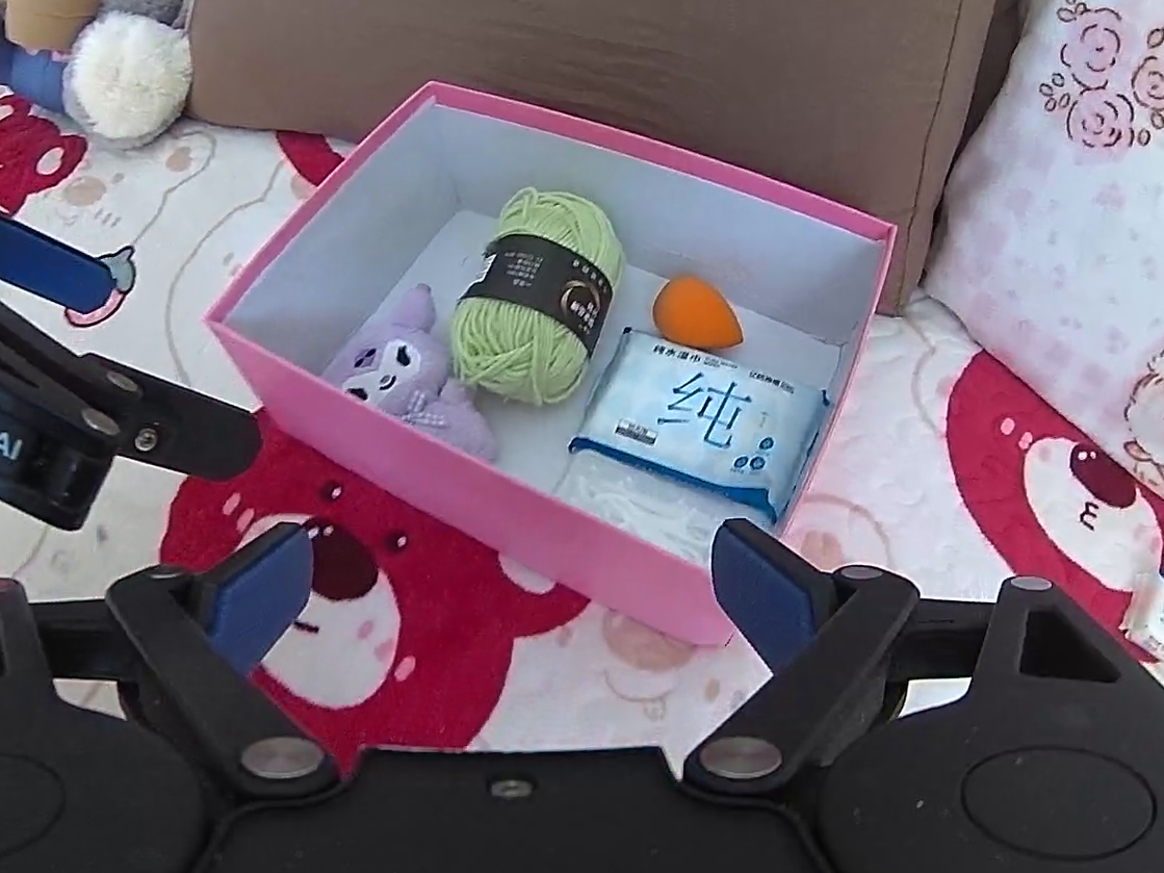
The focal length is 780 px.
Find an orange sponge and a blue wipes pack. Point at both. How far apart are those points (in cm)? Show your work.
Orange sponge: pixel (694, 313), depth ≈ 42.9 cm
Blue wipes pack: pixel (705, 420), depth ≈ 40.2 cm
Difference across the image ≈ 5.8 cm
Depth difference = 42.9 − 40.2 = 2.7 cm
Total distance = √(difference across the image² + depth difference²) = √(5.8² + 2.7²) = 6.4 cm
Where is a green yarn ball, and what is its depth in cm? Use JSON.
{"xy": [539, 305], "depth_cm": 39.8}
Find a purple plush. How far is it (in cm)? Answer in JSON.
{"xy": [407, 384], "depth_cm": 41.6}
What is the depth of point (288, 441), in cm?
44.5
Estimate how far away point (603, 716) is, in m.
0.340
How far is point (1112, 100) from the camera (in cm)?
27.4
